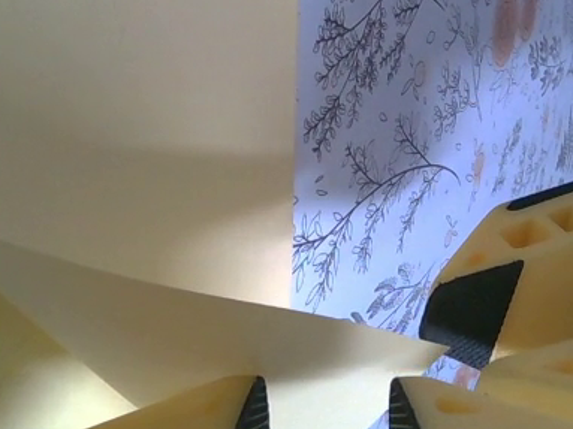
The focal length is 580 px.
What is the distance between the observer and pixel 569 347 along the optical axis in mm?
100

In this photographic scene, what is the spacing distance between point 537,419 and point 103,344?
0.068 metres

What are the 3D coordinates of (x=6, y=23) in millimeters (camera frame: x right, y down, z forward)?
(-38, -26, 79)

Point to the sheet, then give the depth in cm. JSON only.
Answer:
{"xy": [59, 24], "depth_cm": 8.5}

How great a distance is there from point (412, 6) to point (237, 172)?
3.62 inches

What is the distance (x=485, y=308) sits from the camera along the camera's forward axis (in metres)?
0.128

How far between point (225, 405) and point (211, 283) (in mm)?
50

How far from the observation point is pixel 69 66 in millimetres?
89

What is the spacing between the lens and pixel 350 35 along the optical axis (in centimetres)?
15.2

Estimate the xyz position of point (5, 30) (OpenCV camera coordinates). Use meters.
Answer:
(-0.038, -0.025, 0.079)

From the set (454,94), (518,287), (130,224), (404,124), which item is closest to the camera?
(130,224)

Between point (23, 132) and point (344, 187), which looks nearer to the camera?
point (23, 132)

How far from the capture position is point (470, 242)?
0.136 m

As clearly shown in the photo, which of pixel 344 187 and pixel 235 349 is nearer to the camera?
pixel 235 349

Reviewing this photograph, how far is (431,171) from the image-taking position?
0.223 m

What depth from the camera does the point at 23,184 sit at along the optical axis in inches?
3.43

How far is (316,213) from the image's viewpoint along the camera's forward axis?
0.158m

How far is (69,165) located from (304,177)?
0.225 feet
